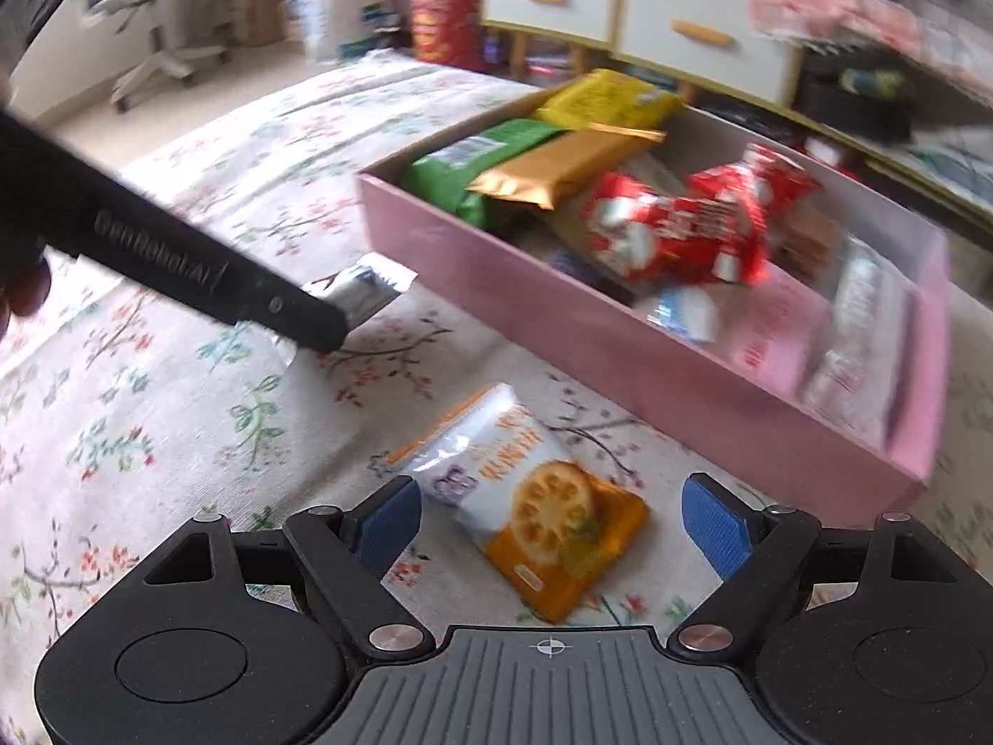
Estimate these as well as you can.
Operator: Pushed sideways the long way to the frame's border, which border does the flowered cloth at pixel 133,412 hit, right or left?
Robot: Right.
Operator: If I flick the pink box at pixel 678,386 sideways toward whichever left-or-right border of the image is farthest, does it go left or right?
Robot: Left.
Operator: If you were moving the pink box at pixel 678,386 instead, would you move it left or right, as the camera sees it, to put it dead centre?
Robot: Left.
